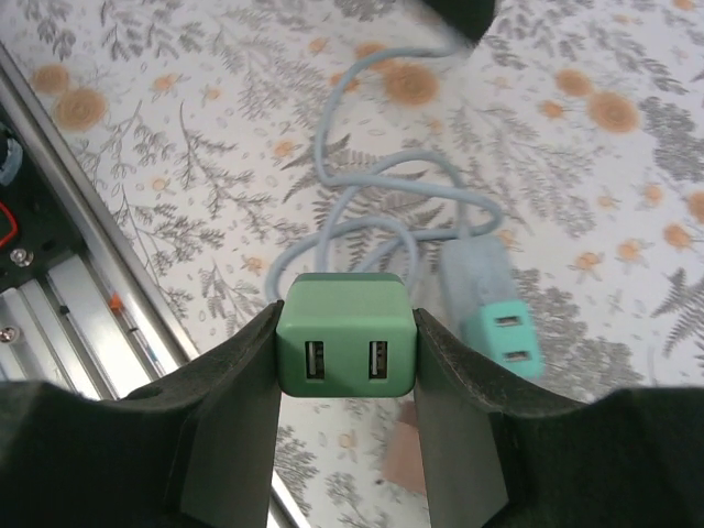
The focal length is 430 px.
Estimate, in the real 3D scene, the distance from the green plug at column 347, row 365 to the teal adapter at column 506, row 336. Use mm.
Approximately 125 mm.
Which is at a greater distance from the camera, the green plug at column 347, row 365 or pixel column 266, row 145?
It's pixel column 266, row 145.
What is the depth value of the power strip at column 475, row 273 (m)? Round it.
I'd estimate 0.28 m.
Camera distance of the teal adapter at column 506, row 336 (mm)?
The teal adapter at column 506, row 336 sits about 220 mm away.
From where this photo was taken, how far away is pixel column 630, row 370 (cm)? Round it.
Pixel column 630, row 370 sits about 29 cm away.
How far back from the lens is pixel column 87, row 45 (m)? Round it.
Estimated at 0.36 m.
